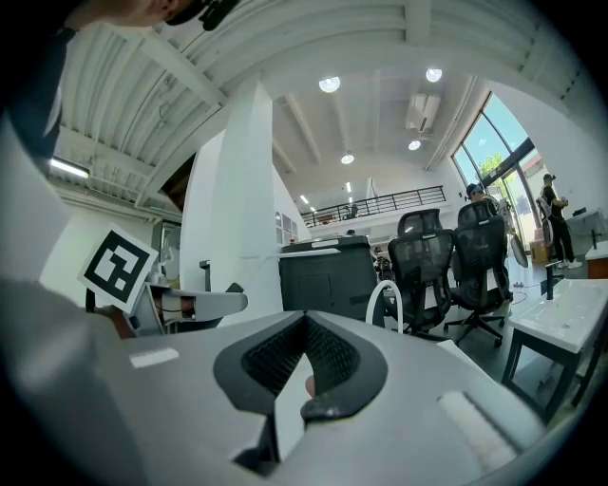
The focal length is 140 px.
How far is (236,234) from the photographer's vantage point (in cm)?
50.6

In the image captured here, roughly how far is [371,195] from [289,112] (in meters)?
4.722

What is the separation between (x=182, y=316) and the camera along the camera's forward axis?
0.105 metres

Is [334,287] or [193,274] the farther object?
[193,274]

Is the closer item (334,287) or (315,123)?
(334,287)

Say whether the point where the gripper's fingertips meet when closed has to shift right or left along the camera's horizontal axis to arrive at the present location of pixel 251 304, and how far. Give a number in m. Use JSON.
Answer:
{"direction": "left", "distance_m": 0.187}

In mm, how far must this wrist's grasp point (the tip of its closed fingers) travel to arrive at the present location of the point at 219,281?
526

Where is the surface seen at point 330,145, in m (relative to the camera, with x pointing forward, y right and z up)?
(5.293, 1.017, 3.929)

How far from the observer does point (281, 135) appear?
189.81 inches

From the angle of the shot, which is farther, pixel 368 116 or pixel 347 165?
pixel 347 165

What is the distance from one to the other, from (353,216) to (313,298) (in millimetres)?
5908

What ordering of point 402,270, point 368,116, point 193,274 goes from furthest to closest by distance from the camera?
point 368,116 → point 193,274 → point 402,270

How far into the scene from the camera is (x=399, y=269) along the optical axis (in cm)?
85.2

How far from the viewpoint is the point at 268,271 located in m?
0.604

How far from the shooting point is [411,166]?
4.930m

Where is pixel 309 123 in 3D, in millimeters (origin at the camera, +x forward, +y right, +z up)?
(4315, 125, 4177)

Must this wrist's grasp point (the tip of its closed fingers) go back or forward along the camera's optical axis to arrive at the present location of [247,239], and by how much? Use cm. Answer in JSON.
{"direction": "forward", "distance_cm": 40.9}

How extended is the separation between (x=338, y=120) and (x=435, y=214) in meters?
5.120

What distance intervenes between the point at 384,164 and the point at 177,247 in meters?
7.169

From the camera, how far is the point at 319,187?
6.239m

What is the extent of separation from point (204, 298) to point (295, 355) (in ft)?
0.376

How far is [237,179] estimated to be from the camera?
1.835ft

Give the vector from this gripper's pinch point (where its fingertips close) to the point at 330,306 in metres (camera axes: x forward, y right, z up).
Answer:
(0.555, 0.127, -0.276)

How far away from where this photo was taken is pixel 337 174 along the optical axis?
594.3 cm

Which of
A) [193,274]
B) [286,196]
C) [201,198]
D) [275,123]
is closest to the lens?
[193,274]

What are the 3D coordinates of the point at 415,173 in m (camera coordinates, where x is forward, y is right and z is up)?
(4.903, 4.706, 2.851)

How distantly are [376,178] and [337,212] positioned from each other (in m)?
2.268
